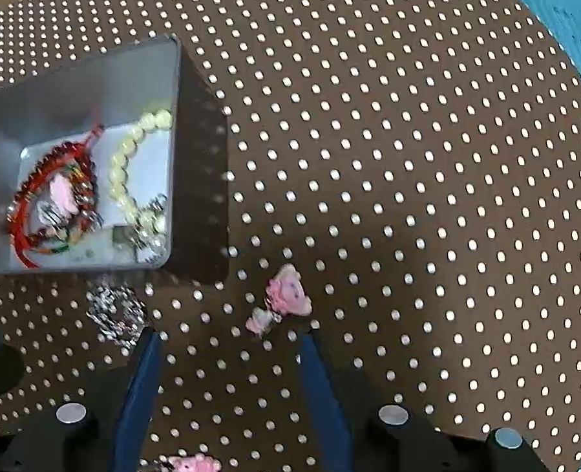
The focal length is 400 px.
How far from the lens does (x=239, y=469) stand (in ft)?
0.548

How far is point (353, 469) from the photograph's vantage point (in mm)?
66

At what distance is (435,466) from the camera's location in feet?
0.203

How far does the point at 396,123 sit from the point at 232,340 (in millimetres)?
132

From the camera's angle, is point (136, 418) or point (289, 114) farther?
point (289, 114)

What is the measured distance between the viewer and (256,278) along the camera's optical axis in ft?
0.606

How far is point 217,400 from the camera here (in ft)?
0.574

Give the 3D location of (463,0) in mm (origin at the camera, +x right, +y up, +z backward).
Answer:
(114, 144, -202)

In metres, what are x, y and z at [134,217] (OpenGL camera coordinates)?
(-0.078, 0.010, -0.191)

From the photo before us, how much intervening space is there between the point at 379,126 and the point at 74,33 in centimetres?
22.4

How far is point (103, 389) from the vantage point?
3.20 inches

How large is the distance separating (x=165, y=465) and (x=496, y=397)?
0.537ft

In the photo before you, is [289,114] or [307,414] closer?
[307,414]

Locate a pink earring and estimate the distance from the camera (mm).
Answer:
(283,300), 175 mm

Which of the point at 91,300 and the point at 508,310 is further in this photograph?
the point at 91,300

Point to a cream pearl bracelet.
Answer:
(129,146)

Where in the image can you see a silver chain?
(115, 310)

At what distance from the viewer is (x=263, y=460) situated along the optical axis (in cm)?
16.7

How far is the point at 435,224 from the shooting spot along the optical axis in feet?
0.589

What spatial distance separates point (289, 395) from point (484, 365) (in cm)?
9.2
